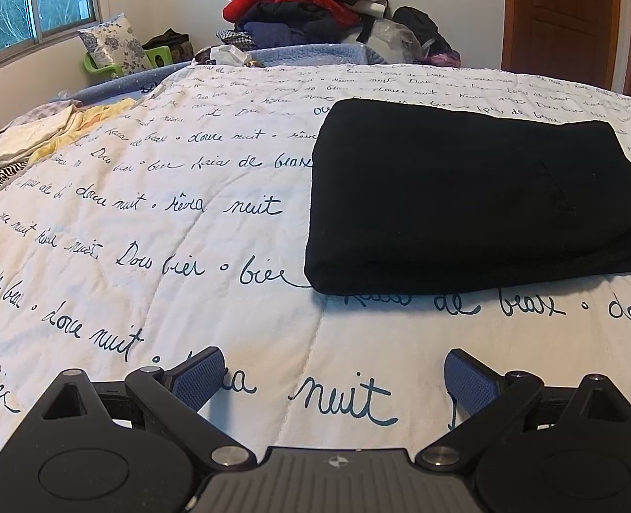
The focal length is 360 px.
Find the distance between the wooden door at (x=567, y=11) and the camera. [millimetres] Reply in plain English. 1454 mm, roughly.
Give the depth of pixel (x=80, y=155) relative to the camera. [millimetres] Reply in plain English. About 383 mm from the camera.
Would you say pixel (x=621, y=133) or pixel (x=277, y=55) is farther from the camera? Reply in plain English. My answer is pixel (x=277, y=55).
